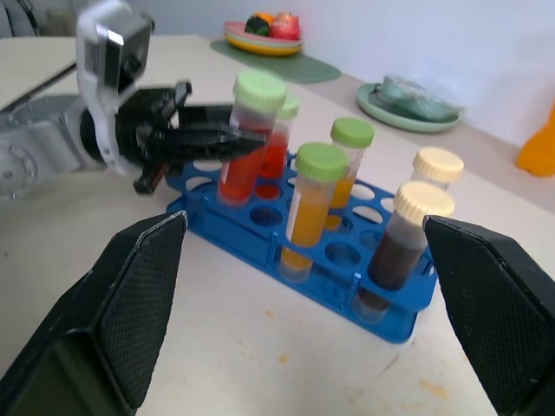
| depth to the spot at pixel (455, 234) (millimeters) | 84 |
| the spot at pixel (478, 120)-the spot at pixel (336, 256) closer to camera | spot at pixel (336, 256) |
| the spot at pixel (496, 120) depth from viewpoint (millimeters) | 628 |
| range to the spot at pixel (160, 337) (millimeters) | 80 |
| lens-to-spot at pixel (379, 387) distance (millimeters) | 232 |
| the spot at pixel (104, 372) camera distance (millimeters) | 58 |
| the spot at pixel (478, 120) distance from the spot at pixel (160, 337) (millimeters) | 734 |
